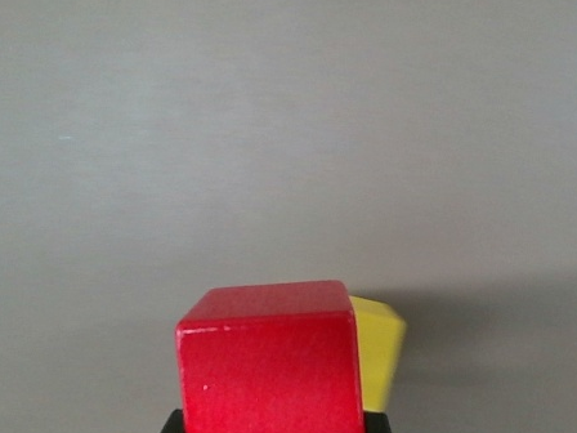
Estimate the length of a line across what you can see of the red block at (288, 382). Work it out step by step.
Physical span ≈ 4.7 cm
Opposite edges: (181, 392), (358, 376)
Span in pixels = √((358 - 181)² + (392 - 376)²) = 178 px
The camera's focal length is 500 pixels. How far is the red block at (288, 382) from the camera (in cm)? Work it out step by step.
Distance from the camera = focal length × physical span / span in pixels = 500 × 4.7 / 178 = 13.2 cm
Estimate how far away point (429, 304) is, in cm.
30.3
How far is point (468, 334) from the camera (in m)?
0.305
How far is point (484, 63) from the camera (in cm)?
29.0
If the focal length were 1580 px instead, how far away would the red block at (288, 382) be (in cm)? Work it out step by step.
Distance from the camera = focal length × physical span / span in pixels = 1580 × 4.7 / 178 = 41.7 cm
